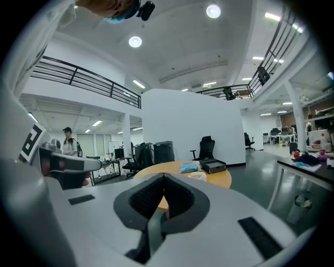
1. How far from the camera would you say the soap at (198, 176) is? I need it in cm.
Estimated at 53.3 cm.
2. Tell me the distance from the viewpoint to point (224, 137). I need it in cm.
I'd say 215.5 cm.
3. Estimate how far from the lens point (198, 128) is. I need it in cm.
Close to 249.3 cm.
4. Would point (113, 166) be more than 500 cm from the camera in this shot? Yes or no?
No.
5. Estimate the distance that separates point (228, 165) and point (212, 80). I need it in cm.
Roughly 663.2 cm in a straight line.
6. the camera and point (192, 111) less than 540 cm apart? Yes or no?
Yes.
